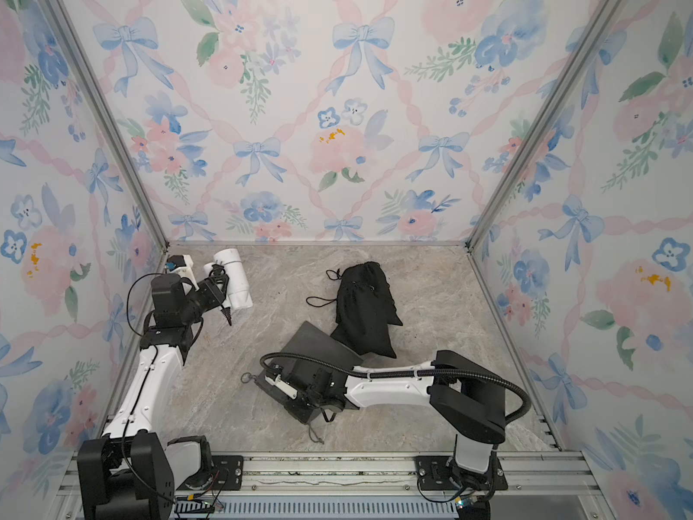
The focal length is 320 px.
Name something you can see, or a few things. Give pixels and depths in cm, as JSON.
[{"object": "plain black drawstring pouch", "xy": [374, 278], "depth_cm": 102.6}]
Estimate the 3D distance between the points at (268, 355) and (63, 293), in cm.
49.3
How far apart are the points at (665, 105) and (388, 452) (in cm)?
90.2
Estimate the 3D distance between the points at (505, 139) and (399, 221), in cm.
39.3
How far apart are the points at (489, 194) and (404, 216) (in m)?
0.28
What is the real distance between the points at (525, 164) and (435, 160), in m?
0.26
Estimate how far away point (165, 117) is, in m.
0.90
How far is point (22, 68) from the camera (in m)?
0.64
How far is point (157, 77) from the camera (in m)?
0.82
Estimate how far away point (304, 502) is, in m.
0.72
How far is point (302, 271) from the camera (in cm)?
115.2
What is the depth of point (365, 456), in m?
0.79
